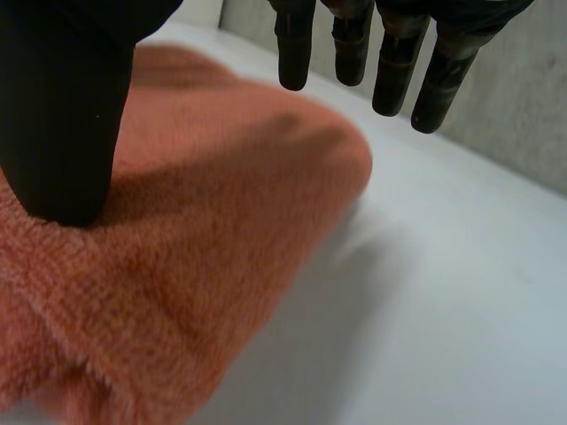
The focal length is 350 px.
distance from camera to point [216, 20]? 83 cm.
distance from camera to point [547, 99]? 49 cm.
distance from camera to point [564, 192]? 50 cm.
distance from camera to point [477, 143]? 55 cm.
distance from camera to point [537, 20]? 47 cm.
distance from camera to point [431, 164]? 45 cm.
